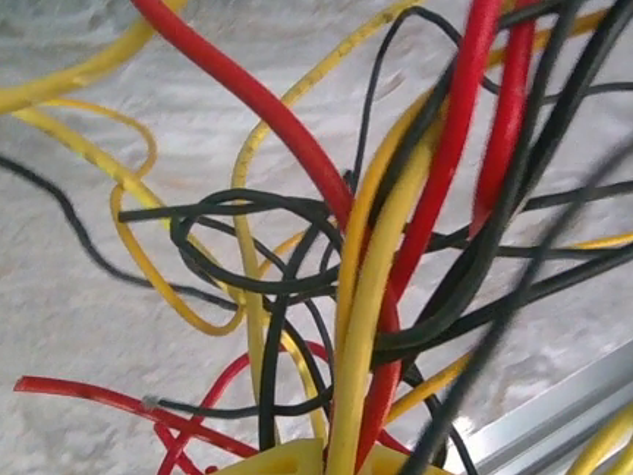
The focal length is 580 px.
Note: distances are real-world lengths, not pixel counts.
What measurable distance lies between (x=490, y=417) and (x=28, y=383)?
0.754 ft

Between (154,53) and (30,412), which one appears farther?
(154,53)

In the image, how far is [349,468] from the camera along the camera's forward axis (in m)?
0.067

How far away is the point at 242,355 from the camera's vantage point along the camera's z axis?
275 millimetres

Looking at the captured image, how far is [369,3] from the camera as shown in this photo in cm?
34.2

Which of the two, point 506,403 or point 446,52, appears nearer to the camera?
point 506,403

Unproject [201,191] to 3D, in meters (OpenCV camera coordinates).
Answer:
(-0.057, -0.023, 0.287)

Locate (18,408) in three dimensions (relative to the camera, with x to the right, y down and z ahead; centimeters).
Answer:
(-12.7, 7.3, 24.2)

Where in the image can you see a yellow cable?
(364, 332)

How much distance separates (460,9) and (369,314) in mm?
346

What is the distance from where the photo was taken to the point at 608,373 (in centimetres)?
34.2

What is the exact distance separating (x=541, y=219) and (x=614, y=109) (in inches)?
4.14

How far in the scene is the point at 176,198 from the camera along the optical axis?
0.926 ft

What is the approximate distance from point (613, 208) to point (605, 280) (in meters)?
0.049

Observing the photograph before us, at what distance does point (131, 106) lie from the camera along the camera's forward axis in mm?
286

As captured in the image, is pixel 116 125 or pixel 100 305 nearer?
pixel 100 305

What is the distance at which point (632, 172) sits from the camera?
378mm

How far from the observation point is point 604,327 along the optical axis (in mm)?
344
